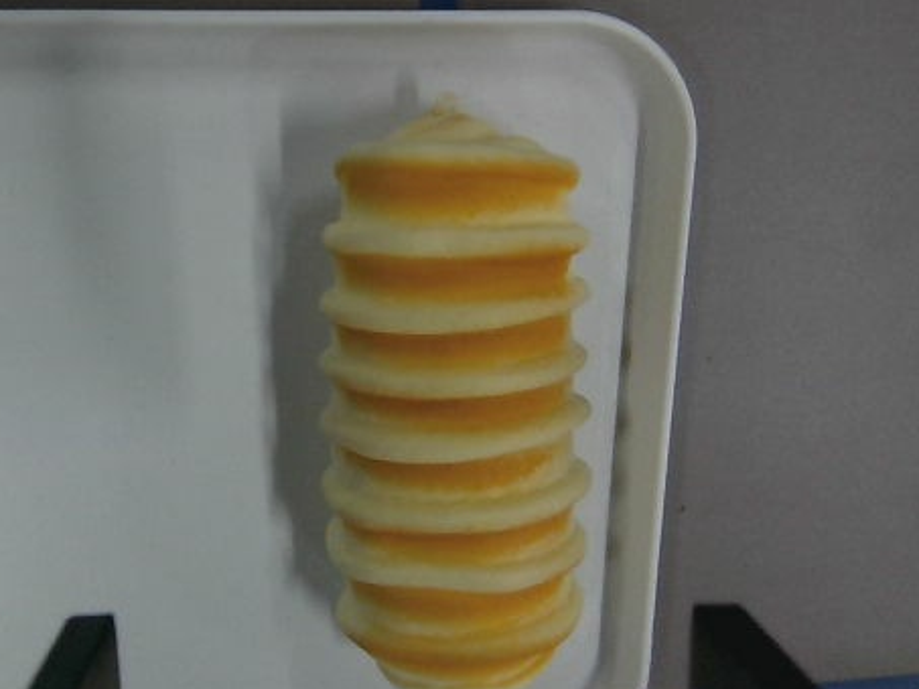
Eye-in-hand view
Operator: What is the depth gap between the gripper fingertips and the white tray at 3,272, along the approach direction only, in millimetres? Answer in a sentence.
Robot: To be level with the white tray at 3,272, the gripper must still advance 88 mm.
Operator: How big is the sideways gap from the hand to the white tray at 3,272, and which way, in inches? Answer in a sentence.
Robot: Measured sideways from the fingers, the position of the white tray at 3,272 is 3.8 in to the left.
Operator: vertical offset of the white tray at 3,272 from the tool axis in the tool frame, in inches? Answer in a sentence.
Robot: The gripper's vertical error to the white tray at 3,272, expressed in its own frame, is 2.2 in up.
